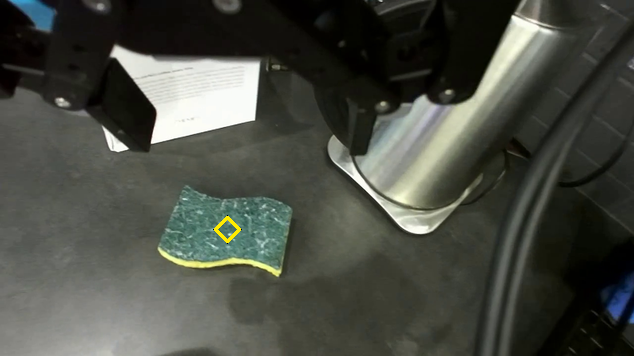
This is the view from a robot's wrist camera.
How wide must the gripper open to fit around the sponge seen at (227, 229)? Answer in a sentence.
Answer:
To grasp the sponge seen at (227, 229), the gripper must open about 0.065 metres.
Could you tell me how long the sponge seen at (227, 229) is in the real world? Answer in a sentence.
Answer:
The length of the sponge seen at (227, 229) is about 0.111 metres.
